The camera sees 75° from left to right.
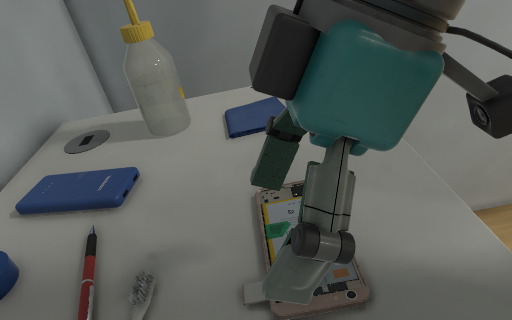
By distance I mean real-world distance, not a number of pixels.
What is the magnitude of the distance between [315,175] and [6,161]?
531 mm

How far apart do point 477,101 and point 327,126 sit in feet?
0.320

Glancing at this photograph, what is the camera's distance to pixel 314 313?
237mm

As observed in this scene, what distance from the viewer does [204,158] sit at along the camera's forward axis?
0.448m

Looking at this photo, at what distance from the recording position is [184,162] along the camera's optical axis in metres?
0.449

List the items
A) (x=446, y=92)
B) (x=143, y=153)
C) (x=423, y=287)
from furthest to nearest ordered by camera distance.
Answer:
(x=446, y=92)
(x=143, y=153)
(x=423, y=287)

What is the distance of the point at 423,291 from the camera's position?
0.787ft

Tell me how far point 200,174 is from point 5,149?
322 mm

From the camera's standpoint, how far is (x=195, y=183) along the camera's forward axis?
0.403m

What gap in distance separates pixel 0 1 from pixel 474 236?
74.4 cm

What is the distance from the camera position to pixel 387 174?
355 mm

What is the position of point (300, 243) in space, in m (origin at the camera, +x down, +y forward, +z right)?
(0.036, 0.144, 0.019)

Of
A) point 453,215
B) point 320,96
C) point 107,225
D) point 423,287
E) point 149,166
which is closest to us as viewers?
point 320,96

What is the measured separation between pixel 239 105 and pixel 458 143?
0.844 m

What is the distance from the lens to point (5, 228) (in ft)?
1.292

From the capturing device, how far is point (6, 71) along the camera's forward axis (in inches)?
21.12

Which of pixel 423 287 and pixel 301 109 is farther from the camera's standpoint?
pixel 423 287

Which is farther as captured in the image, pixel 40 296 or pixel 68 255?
pixel 68 255

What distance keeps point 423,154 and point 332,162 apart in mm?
1061

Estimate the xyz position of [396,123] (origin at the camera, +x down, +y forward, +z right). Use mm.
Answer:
(-16, 146, 62)

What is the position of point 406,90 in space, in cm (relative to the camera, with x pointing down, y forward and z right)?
(-2.9, 13.8, 6.3)

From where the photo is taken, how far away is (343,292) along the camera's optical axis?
24.2 cm

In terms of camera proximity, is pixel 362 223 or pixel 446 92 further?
pixel 446 92
